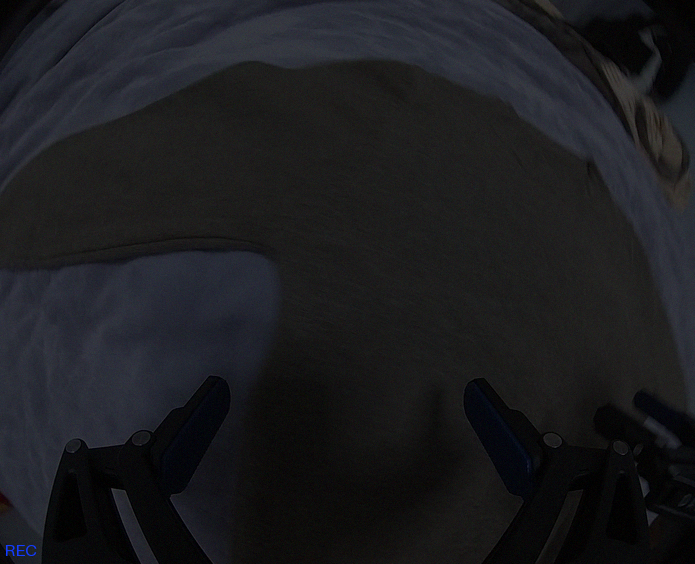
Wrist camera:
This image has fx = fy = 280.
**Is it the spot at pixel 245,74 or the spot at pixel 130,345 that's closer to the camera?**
Pretty sure it's the spot at pixel 130,345.

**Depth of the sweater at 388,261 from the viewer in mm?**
It's 146 mm away.

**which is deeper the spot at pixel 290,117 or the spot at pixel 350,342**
The spot at pixel 290,117 is further.

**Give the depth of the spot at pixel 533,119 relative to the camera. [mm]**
I'd estimate 199 mm.

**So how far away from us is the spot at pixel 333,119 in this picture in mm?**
It's about 162 mm away.

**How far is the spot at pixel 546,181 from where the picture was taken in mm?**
183 mm from the camera.

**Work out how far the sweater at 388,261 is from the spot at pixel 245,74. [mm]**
It comes to 173 mm.

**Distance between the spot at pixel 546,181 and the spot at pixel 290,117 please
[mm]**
205 mm

